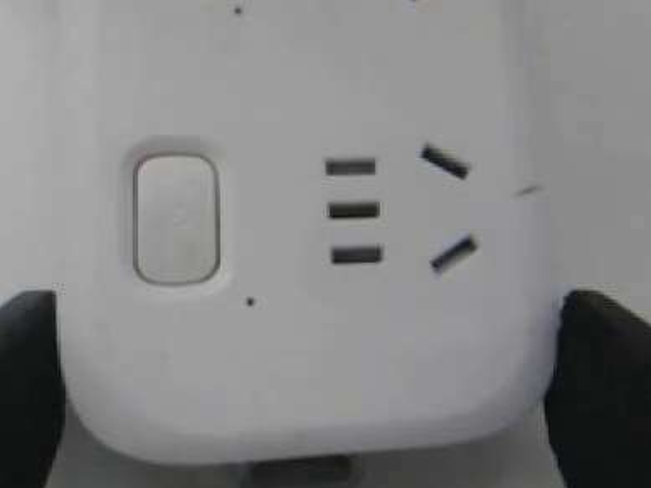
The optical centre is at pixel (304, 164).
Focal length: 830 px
What is the position of the switch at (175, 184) expressed in the camera frame? Axes: x right, y down, z forward. Answer in centimeters.
(-1.8, 0.3, 11.2)
Where in 3D space is the power strip, relative to the camera? Use the camera axes x right, y down, z forward and give the answer in centimeters.
(0.0, 1.2, 11.2)
